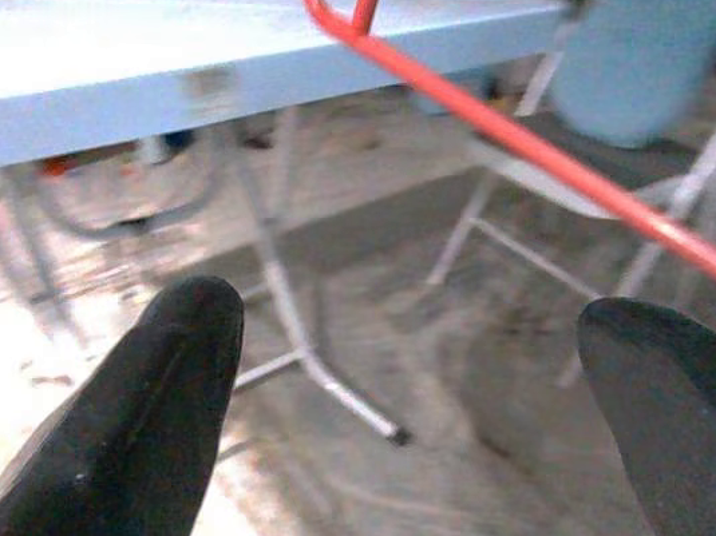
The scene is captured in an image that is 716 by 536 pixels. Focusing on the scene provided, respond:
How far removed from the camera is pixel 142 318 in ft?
0.268

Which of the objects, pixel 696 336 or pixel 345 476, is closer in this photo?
pixel 696 336

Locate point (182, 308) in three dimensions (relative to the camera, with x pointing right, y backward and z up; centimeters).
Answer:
(-2.7, -8.4, -0.6)

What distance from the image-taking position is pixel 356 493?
0.880m

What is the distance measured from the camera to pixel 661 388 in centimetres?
7.3

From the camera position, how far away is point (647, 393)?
77 mm

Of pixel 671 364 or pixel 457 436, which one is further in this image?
pixel 457 436

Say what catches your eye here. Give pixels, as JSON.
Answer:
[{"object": "hanger", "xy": [548, 162]}]

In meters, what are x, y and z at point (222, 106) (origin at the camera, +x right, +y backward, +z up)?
(-0.099, -0.403, 0.119)

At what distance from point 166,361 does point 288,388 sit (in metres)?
1.023

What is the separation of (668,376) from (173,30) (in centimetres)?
51.1

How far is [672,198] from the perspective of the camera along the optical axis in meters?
0.922

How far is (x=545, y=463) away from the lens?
35.57 inches

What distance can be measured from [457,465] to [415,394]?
166 mm

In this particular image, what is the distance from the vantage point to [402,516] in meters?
0.848

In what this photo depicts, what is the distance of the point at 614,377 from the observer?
3.43 inches

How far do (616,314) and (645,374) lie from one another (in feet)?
0.055

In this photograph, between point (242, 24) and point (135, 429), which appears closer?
point (135, 429)
